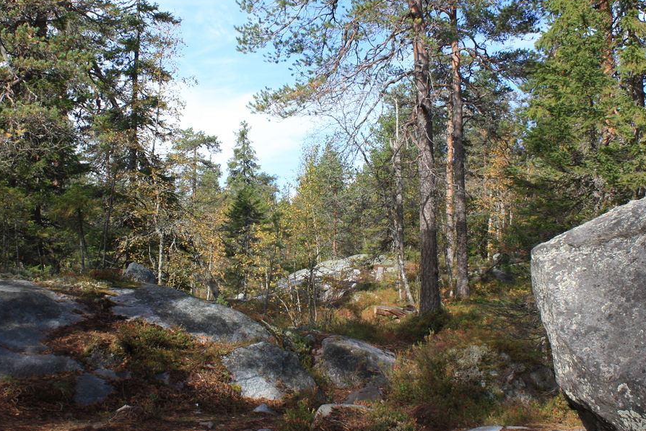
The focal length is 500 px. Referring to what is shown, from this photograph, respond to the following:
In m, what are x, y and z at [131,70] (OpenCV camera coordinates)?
(-7.65, -5.76, 19.17)

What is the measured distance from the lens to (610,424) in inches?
128

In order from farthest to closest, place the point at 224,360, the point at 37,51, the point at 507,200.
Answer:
the point at 507,200, the point at 37,51, the point at 224,360

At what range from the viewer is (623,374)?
3.10 metres

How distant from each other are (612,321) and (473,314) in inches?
338

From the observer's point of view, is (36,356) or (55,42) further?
(55,42)

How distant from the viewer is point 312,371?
10233 millimetres

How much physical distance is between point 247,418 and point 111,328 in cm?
316

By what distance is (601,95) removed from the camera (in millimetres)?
9855

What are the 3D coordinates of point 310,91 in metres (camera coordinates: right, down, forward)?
(-0.31, -2.88, 11.52)

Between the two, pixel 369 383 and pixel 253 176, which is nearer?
pixel 369 383

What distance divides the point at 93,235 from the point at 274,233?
786 cm

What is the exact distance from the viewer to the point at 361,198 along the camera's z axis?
3315 centimetres

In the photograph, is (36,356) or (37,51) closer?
(36,356)

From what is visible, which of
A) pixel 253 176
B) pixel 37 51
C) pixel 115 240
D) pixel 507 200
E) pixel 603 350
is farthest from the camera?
pixel 253 176

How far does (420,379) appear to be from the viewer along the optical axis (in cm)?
836

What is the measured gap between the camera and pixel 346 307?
2567 cm

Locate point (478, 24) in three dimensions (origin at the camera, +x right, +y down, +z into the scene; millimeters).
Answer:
(4701, -5864, 15542)

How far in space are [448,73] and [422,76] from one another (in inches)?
283

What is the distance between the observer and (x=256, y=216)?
36252mm

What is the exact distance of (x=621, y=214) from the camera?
3.70 m

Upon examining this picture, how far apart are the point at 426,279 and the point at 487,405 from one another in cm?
495

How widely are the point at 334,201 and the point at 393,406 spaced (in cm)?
3263
